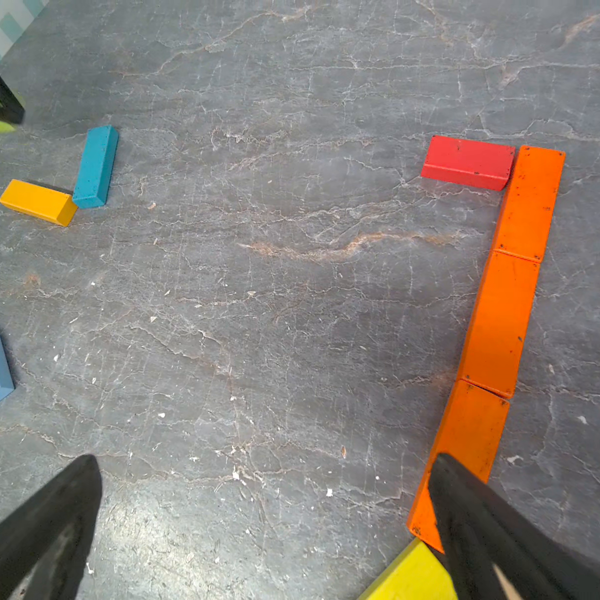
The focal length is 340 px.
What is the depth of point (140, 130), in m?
0.38
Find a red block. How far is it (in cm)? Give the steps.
Pixel: (462, 161)
Endpoints: (464, 184), (471, 140)
Apparent size = sqrt((471 - 464)^2 + (184 - 140)^2) = 45 px
Real size ≈ 3.4 cm
Distance from the camera = focal length * real size / apparent size = 340 * 3.4 / 45 = 25.7 cm
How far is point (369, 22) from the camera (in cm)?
35.7
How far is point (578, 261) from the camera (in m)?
0.23
